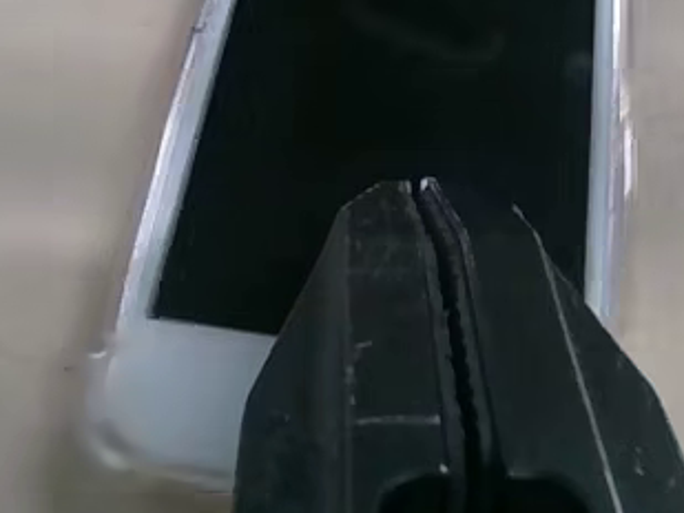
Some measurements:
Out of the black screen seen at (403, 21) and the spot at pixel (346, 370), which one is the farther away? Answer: black screen seen at (403, 21)
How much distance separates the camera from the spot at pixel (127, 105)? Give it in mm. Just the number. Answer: 121
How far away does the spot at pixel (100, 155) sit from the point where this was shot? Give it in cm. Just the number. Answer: 11.8
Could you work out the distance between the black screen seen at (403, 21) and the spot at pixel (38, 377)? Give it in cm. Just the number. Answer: 6.7
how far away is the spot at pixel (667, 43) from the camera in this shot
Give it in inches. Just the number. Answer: 4.9
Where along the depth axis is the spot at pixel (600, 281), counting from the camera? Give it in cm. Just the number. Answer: 10.5
